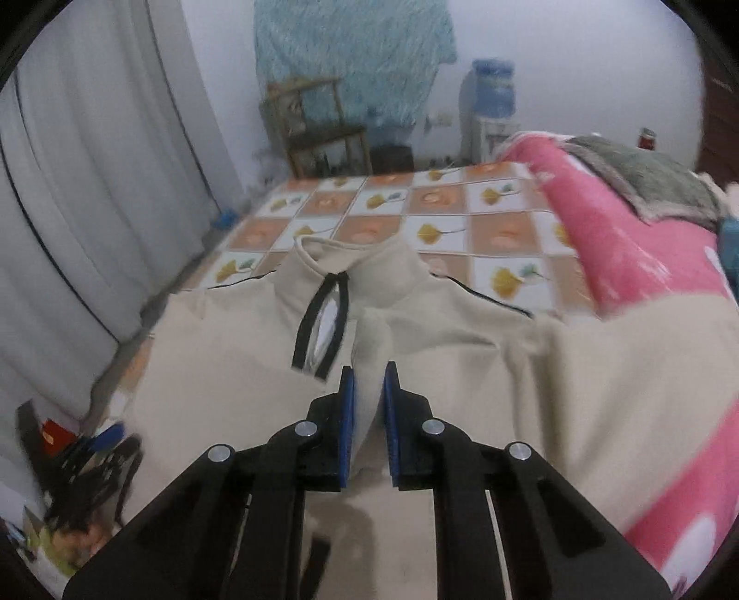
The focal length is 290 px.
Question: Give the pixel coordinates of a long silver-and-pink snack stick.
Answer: not found

Question: How far into the scene is the collar, counting from the camera in inches? Just the number.
Answer: 12.2

Question: What distance is the spot at (481, 376) from the camera at in inches? Just the number.
Answer: 8.8

